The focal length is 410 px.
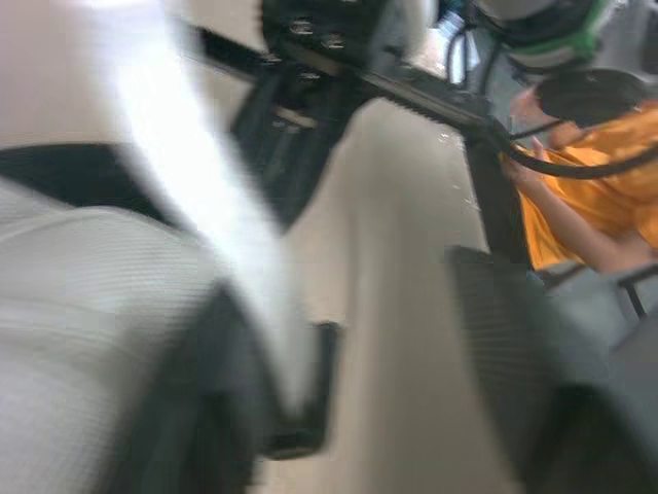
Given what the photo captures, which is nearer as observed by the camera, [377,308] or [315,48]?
[315,48]

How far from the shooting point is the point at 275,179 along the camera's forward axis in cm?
12.7

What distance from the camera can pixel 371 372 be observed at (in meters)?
0.175

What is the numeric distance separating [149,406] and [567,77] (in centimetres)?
27.9

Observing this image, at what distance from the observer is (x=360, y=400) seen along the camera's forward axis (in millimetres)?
165

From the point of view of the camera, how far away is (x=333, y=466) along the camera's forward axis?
0.146 m

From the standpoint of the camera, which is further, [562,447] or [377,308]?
[377,308]

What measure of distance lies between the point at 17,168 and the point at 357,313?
0.135 meters

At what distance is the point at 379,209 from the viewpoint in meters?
0.233

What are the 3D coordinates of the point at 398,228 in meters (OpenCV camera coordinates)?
(0.039, -0.010, 0.234)

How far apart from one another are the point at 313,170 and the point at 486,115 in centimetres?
6.3

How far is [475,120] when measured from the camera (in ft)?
0.450

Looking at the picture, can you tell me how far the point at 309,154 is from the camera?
0.133 m

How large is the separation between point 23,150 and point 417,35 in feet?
0.410

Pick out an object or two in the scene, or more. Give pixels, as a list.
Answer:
- white strap [206,206]

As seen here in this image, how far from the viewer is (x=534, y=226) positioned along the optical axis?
0.899 m

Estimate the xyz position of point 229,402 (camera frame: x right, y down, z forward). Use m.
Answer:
(-0.017, 0.027, 0.070)

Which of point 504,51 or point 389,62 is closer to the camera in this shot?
point 389,62
